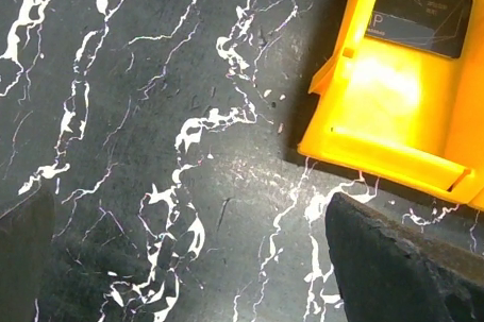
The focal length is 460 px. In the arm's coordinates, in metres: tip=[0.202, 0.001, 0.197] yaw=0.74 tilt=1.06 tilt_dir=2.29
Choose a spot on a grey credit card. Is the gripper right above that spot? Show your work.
Grey credit card: pixel (422, 12)
Spot straight below the gripper: (182, 218)
Error right in the image ≈ 0.187 m
Error up in the image ≈ 0.157 m
Image right, in the arm's axes = (cos(yaw), sin(yaw)) = (cos(0.74), sin(0.74)) = (0.738, 0.674)
Image up, in the arm's axes = (-sin(yaw), cos(yaw)) = (-0.674, 0.738)
Move = error right · image right + error up · image up = 0.187 · (0.738, 0.674) + 0.157 · (-0.674, 0.738) = (0.032, 0.242) m
New position = tip + move = (0.202, 0.001) + (0.032, 0.242) = (0.234, 0.243) m
Distance to move = √(0.032² + 0.242²) = 0.244 m
Lined up (within 0.02 m)? 0.244 ≥ 0.02, so no
